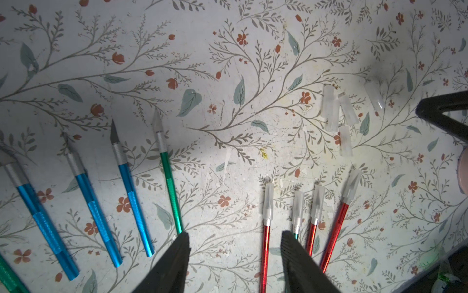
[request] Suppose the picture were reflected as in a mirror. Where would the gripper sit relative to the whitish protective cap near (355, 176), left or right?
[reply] right
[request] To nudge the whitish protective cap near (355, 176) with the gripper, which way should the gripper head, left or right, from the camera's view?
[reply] right
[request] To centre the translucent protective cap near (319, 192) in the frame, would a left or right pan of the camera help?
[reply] right
